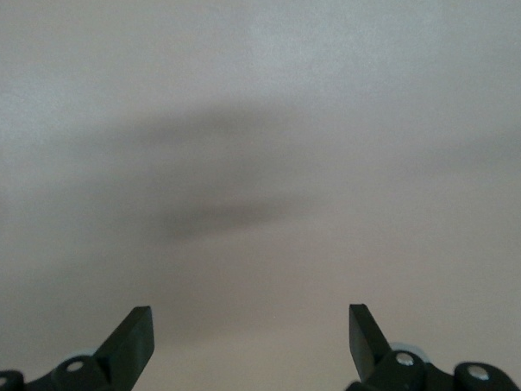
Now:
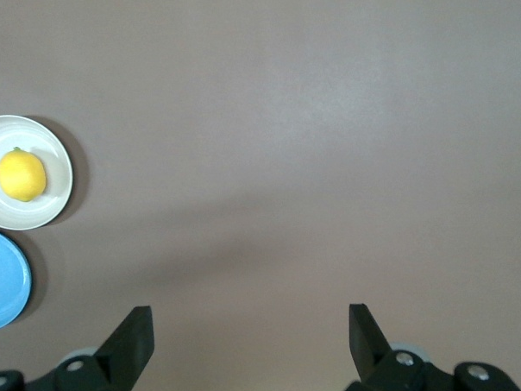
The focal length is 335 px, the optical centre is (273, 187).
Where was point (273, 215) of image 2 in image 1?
[262, 261]
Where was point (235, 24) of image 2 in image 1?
out of view
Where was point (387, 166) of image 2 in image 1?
[432, 193]
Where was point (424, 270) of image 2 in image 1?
[467, 327]
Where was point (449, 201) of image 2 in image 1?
[514, 241]
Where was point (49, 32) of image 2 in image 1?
out of view
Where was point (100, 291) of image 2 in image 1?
[23, 359]
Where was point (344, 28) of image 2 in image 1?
out of view
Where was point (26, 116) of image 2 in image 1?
out of view
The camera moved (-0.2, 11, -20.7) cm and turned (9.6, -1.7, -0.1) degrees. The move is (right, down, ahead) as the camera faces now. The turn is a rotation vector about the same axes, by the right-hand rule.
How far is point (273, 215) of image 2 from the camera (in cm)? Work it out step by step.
Match in image 1: (262, 261)
Lens distortion: small
Without the rotation = (262, 261) rotated by (-9.6, 1.7, 0.1) degrees = (271, 323)
Parallax in y = 323 - 215 = 108 px
Pixels from centre = 323 - 187 = 136 px
Depth = (focal length × move down - pixels from centre × move ahead) / parallax = (335 × 11 - 136 × (-20.7)) / 108 = (3685 - (-2815.2)) / 108 = 6500.2 / 108 = 60.2 cm
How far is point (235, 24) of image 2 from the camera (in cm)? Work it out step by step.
Match in image 1: out of view, so can't triangulate
Depth ≈ 55.9 cm
